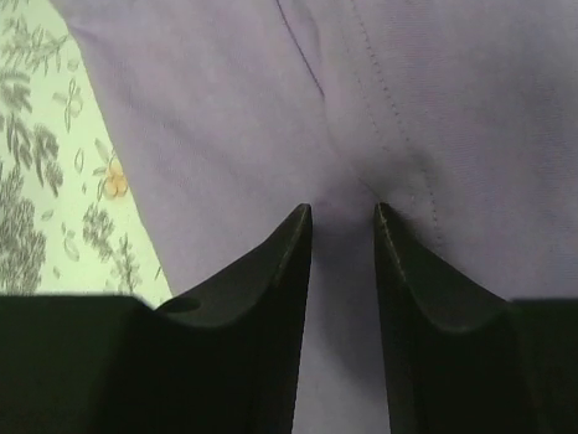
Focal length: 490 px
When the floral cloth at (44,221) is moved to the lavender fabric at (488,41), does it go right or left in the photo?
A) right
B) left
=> A) right
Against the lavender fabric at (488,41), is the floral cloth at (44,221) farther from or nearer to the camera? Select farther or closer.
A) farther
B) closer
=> A) farther
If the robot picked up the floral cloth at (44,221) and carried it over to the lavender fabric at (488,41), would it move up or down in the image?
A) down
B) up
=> B) up
